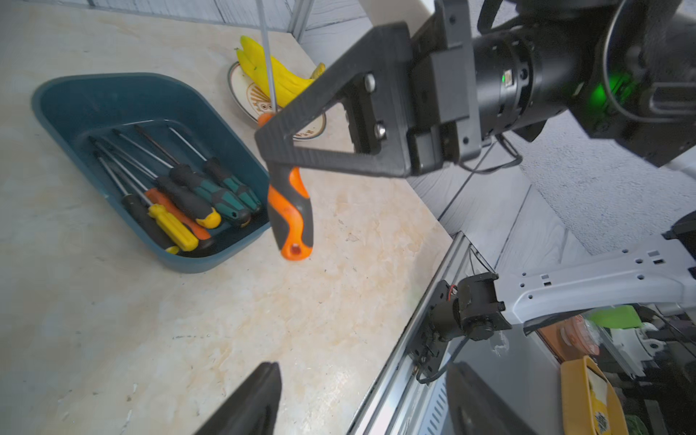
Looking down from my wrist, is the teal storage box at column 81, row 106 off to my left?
yes
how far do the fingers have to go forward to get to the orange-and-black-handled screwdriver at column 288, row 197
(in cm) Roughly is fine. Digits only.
6
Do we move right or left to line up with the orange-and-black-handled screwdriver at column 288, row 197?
left
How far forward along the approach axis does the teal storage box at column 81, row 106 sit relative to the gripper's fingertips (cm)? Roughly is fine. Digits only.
25
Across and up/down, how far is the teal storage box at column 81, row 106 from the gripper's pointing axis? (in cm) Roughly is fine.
left by 32; up by 8
